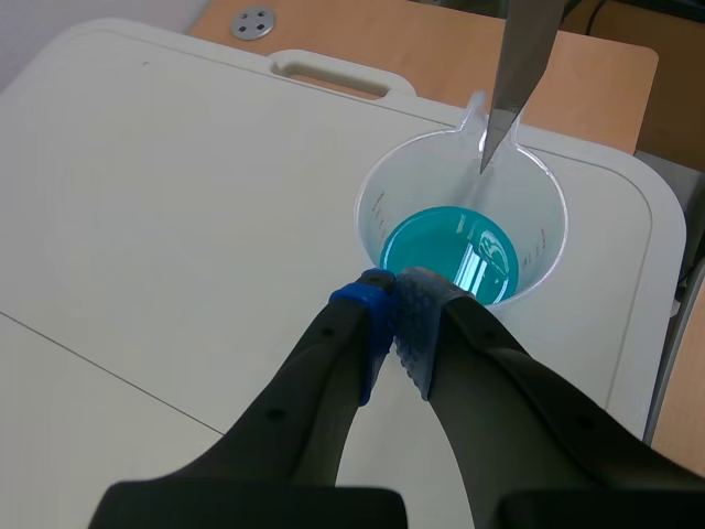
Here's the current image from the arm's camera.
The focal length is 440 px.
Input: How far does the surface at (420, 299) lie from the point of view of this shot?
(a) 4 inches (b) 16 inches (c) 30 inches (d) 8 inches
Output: a
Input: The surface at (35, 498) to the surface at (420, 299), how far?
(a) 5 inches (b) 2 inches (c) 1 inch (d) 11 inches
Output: d
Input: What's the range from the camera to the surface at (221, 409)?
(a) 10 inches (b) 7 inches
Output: a
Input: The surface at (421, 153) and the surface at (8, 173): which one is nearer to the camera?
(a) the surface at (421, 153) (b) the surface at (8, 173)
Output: a
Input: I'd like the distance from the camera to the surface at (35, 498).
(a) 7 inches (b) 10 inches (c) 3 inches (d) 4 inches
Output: b
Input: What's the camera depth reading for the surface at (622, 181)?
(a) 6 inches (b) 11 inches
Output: b
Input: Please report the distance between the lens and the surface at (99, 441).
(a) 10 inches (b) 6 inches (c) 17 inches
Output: a
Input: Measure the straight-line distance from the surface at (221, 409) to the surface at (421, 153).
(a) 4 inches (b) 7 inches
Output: b
